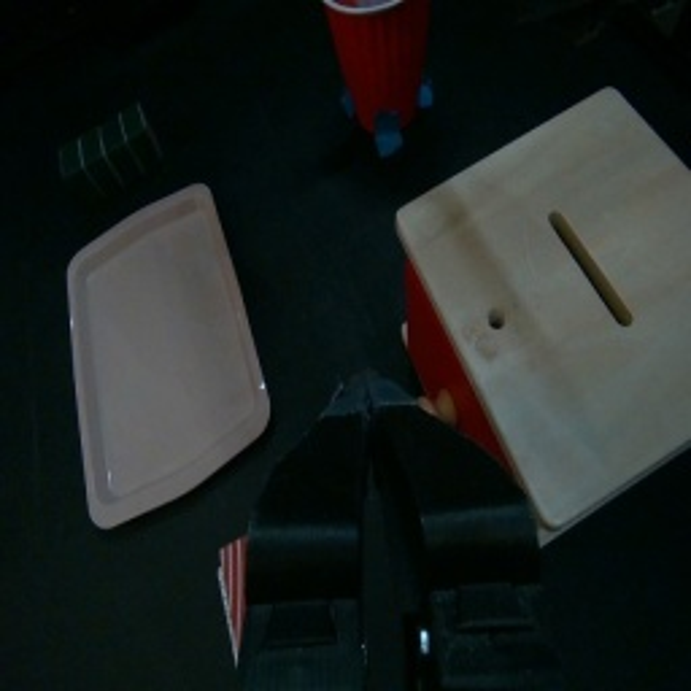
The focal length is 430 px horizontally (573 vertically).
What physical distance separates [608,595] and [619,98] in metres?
0.22

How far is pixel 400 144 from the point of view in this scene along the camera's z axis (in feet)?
1.28

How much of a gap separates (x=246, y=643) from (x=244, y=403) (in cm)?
25.7

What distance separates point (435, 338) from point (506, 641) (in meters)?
0.17

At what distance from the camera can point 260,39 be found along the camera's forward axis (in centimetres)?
49.5

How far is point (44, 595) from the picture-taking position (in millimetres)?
286

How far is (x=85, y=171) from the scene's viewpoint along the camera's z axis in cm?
38.8

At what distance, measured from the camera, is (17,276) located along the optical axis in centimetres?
40.6

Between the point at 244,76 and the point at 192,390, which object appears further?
the point at 244,76

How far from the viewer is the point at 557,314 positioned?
0.667ft

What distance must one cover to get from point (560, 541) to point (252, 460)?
204mm

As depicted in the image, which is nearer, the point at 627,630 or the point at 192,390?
the point at 627,630

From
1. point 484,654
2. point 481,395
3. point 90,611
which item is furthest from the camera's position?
point 90,611

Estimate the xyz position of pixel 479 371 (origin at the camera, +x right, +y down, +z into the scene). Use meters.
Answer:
(0.063, 0.008, 0.200)

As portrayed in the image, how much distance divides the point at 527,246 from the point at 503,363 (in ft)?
0.18

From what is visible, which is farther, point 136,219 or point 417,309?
point 136,219

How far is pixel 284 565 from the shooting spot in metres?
0.07

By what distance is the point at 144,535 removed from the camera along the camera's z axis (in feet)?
0.96

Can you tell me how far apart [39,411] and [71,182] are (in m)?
0.16

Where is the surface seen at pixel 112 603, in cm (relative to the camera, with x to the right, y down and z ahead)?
(-15.4, 12.7, 27.8)

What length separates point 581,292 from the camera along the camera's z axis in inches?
8.09

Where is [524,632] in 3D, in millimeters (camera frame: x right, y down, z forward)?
(29, 34, 67)

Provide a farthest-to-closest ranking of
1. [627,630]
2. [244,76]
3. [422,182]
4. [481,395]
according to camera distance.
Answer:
[244,76], [422,182], [627,630], [481,395]
